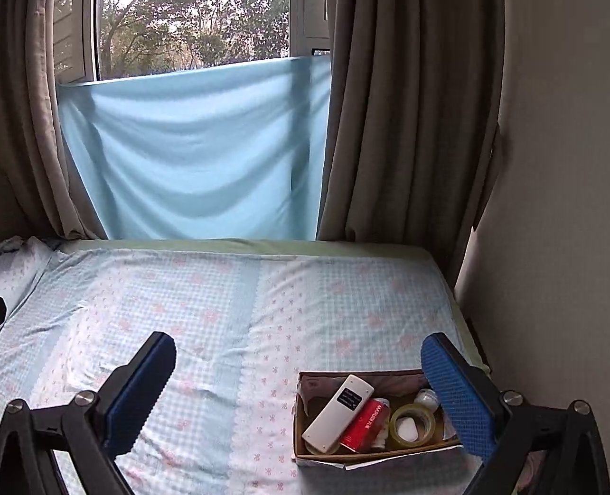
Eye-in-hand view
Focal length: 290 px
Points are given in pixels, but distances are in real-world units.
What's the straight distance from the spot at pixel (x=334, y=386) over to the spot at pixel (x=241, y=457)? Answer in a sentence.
My estimate is 0.235 metres.
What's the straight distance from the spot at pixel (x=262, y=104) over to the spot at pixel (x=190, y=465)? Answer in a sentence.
My estimate is 1.085 metres.
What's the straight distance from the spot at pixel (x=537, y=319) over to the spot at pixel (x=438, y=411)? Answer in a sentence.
My estimate is 0.391 metres.
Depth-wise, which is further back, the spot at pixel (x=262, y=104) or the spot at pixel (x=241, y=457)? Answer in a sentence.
I think the spot at pixel (x=262, y=104).
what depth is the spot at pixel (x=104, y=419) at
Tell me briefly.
Looks like 0.059 metres.
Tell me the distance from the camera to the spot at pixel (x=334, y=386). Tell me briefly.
About 0.524 metres from the camera.
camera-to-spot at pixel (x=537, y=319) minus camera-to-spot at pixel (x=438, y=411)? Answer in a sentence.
The spot at pixel (x=537, y=319) sits 0.090 metres further back.
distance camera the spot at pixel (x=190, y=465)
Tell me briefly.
Looks like 0.413 metres.
